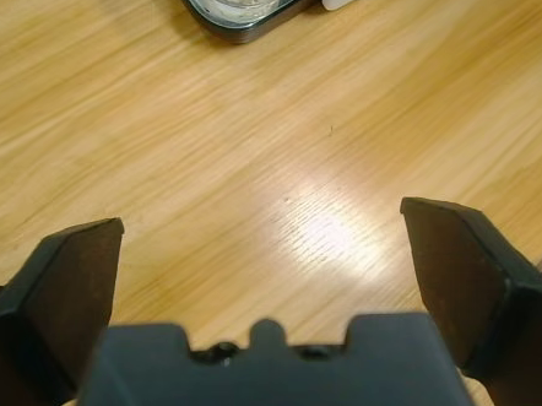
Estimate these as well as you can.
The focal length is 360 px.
If I'm looking through this camera, how far away is point (323, 141) (centimeters)? Answer in a sentence.
Answer:
It's roughly 28.4 cm from the lens.
Which of these is closer to the viewer: point (417, 82) or point (93, 184)? Answer in a sentence.
Answer:
That's point (93, 184).
Need to know the nearer one: point (43, 283) or point (296, 236). Tell me briefly.
Answer:
Looks like point (43, 283).
